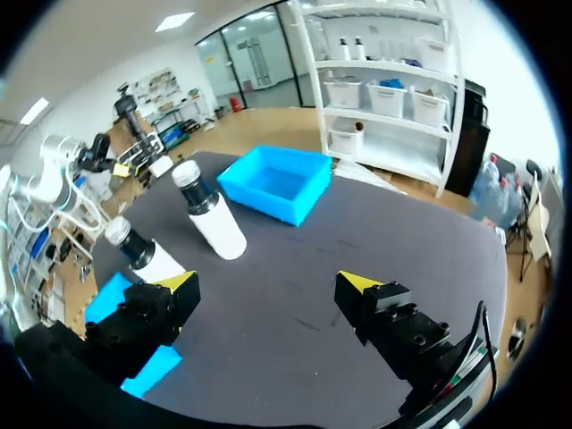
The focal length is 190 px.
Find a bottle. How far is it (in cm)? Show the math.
Location: (211, 216)
Opposite edges: (193, 222), (224, 199)
Size in the image = √((224 - 193)² + (222 - 199)²) = 39 px
Physical size ≈ 6.0 cm
Depth = focal length · physical size / size in the image = 190 · 6.0 / 39 = 29.2 cm
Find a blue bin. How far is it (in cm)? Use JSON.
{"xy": [279, 182], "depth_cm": 48.7}
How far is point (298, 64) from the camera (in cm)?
266.9
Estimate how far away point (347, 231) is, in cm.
34.1
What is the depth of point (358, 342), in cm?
20.1
